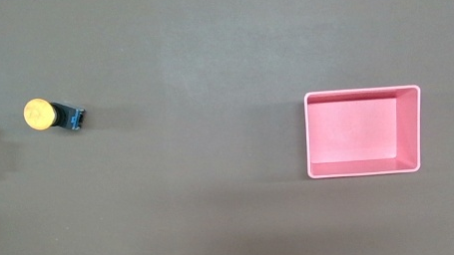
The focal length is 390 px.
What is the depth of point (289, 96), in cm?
54.7
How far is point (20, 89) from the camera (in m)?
0.552
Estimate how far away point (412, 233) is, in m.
0.582
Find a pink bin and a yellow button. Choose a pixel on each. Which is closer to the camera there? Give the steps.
Pink bin: pixel (363, 131), depth: about 55.4 cm
Yellow button: pixel (39, 114), depth: about 48.0 cm
Depths: 48.0 < 55.4
Answer: yellow button
